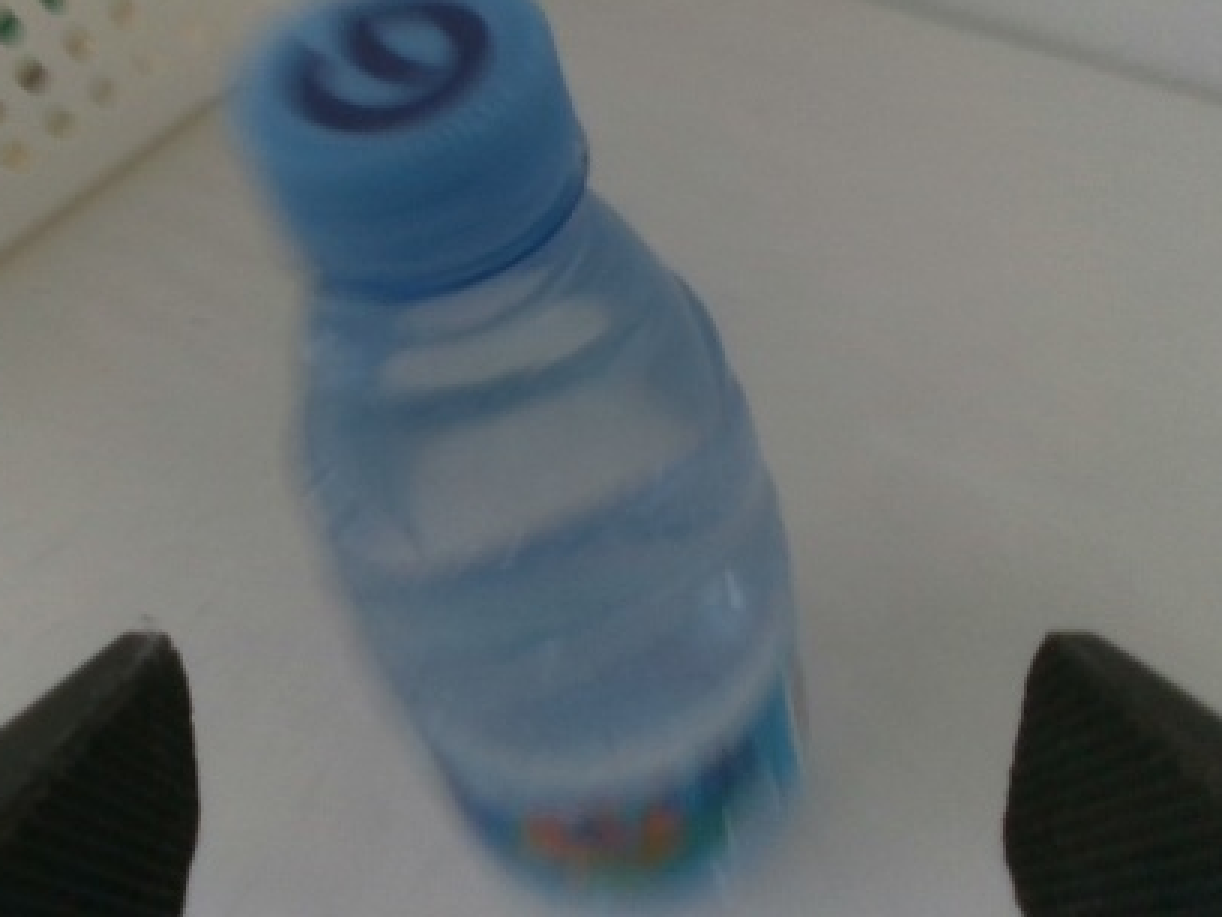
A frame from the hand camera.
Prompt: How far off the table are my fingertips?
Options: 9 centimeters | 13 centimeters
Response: 13 centimeters

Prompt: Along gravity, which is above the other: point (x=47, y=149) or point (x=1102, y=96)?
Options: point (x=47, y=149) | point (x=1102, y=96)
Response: point (x=47, y=149)

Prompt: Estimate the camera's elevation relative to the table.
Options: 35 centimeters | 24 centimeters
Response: 24 centimeters

